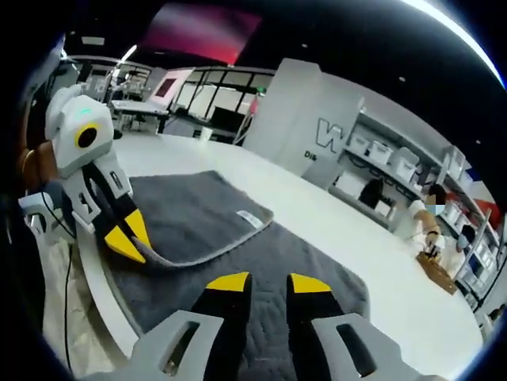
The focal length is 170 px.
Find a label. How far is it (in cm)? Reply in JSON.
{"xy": [249, 217], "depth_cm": 33.4}
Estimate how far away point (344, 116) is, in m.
2.390
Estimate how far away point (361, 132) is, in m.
2.234
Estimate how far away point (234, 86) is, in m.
3.604
